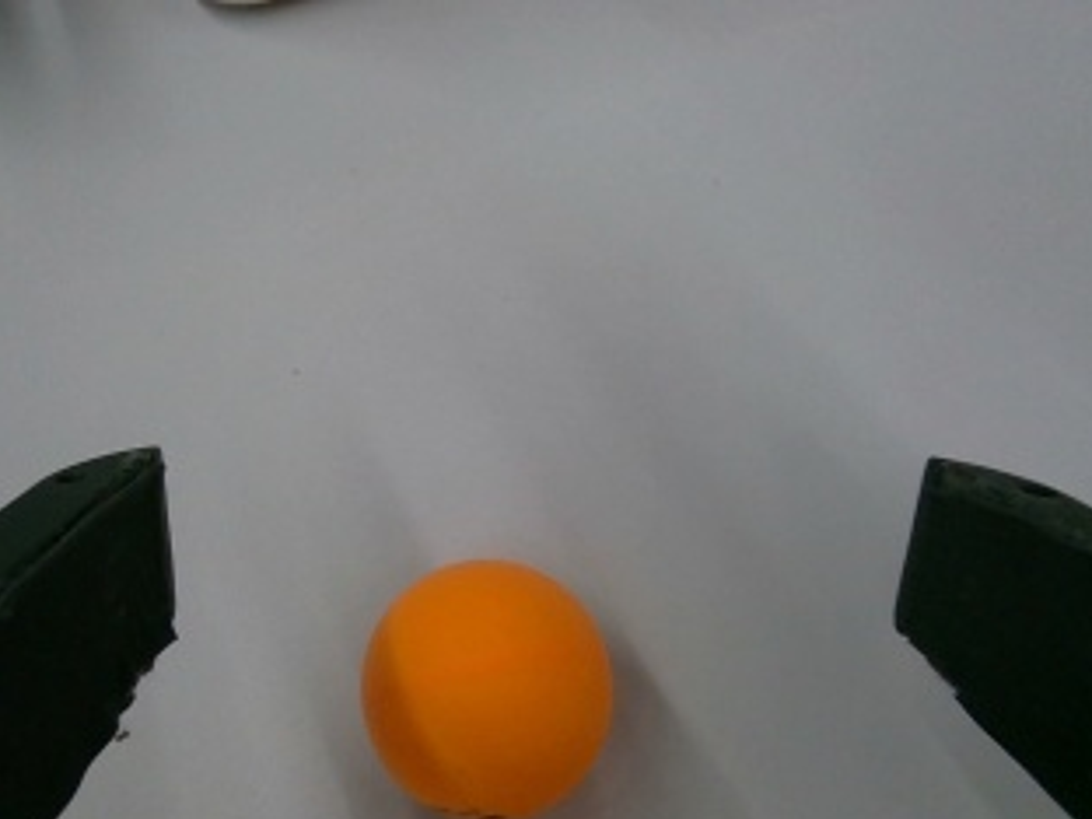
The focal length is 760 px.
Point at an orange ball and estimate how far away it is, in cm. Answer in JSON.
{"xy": [488, 691], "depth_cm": 10.8}
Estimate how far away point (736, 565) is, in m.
0.151
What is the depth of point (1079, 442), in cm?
15.8
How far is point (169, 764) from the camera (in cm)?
13.9
